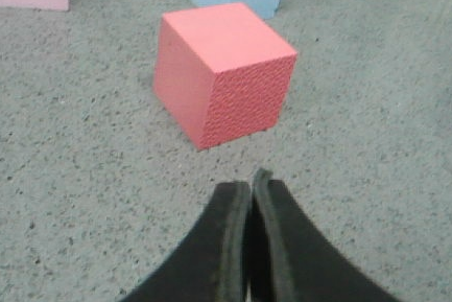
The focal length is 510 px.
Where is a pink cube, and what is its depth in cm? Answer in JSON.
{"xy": [223, 66], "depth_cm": 27.9}
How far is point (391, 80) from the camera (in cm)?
41.6
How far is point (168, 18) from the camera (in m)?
0.304
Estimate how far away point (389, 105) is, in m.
0.389
